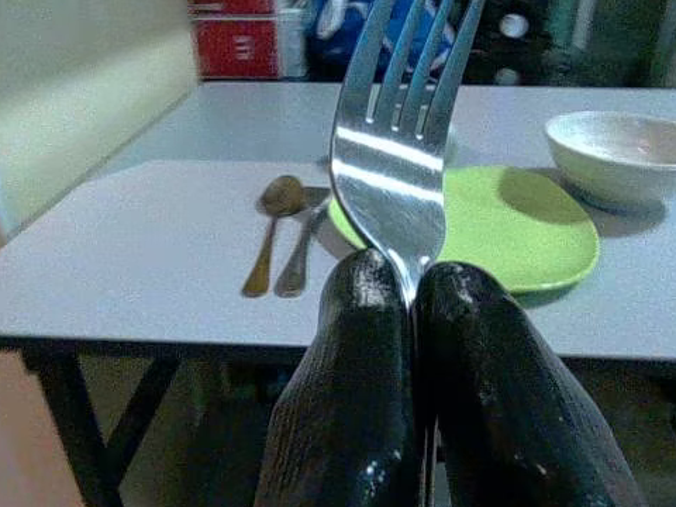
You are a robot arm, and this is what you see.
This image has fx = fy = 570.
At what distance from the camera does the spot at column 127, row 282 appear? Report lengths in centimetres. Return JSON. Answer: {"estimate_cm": 43.2}
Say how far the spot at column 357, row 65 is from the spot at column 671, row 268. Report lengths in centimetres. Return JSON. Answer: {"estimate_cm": 40.0}
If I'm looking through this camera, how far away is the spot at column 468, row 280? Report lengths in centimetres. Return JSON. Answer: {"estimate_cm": 8.4}
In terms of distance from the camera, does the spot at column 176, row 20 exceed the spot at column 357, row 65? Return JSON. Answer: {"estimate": true}
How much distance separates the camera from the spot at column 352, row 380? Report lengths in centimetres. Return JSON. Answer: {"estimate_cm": 6.3}
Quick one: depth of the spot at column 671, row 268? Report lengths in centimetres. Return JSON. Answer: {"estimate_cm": 42.8}
